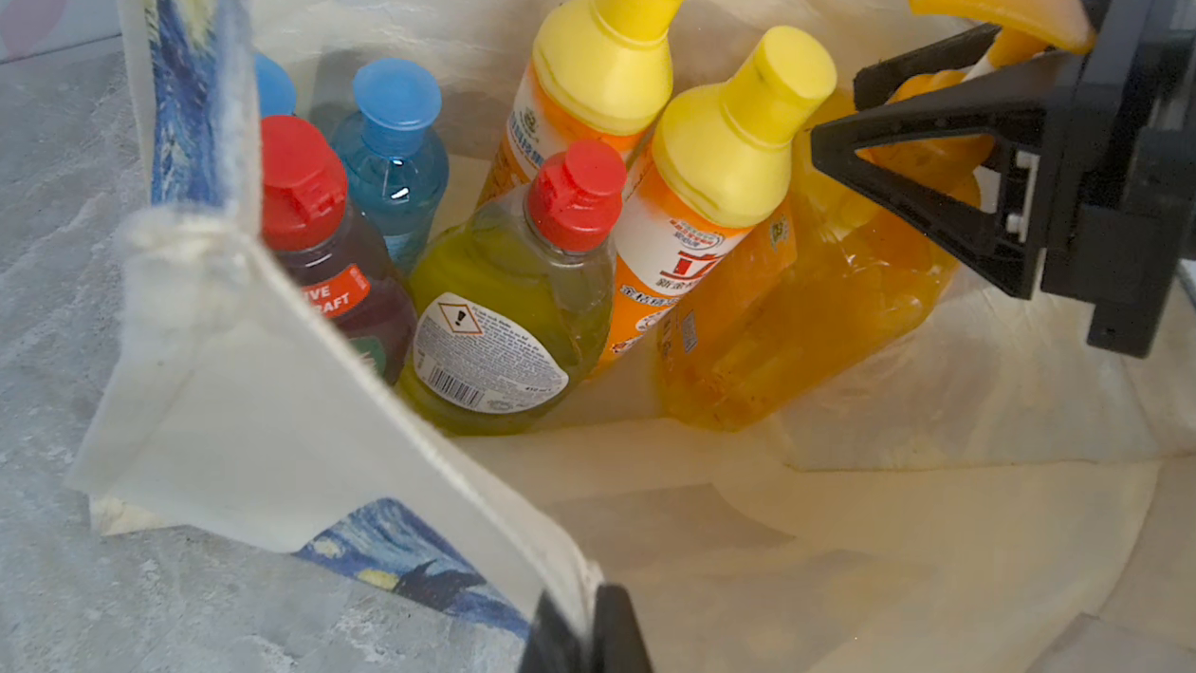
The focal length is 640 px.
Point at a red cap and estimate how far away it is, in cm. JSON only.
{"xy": [577, 186], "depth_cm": 19.6}
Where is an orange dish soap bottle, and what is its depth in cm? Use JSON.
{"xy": [596, 87], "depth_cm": 22.2}
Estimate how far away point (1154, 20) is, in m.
0.169
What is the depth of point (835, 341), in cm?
26.3
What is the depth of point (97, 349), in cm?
30.9
